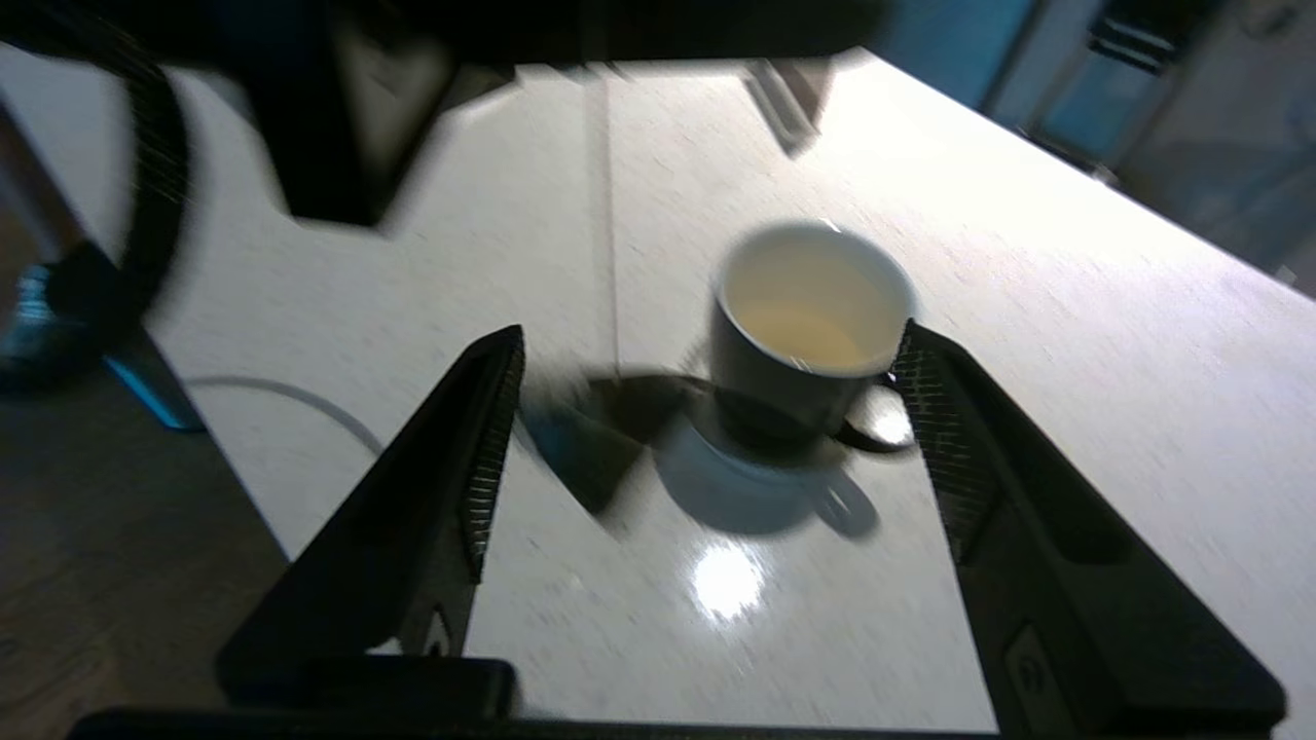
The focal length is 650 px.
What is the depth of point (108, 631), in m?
0.996
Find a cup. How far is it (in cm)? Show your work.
Position in the image: (810, 289)
Edge pixels: (749, 445), (843, 231)
Apparent size = sqrt((843 - 749)^2 + (445 - 231)^2) = 234 px
Real size ≈ 10.9 cm
Depth = focal length * real size / apparent size = 650 * 10.9 / 234 = 30.3 cm
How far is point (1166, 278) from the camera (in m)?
0.449
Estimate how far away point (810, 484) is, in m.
0.334
